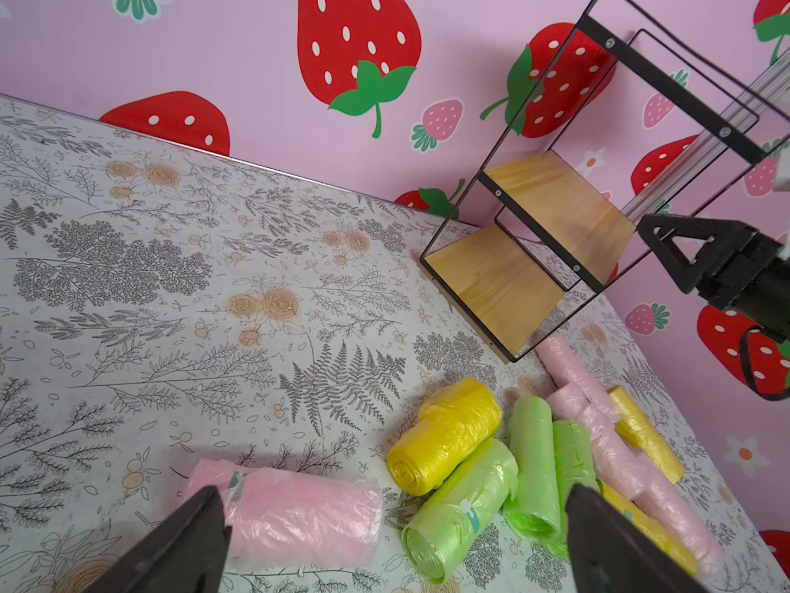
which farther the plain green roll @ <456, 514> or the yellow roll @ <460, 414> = The yellow roll.
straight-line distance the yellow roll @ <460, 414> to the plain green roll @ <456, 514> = 0.090 m.
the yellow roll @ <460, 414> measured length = 0.140 m.
